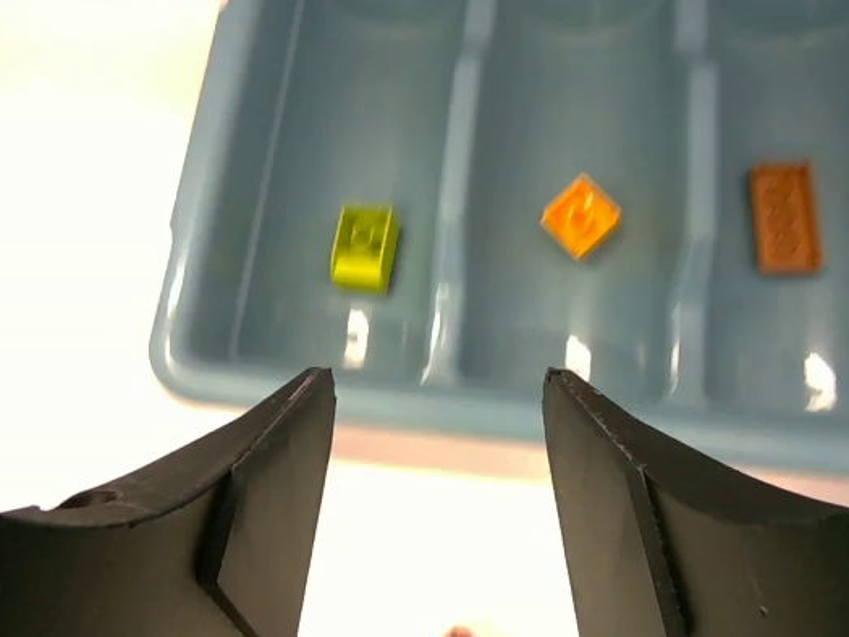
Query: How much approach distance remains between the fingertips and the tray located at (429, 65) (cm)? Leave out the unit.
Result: 30.5
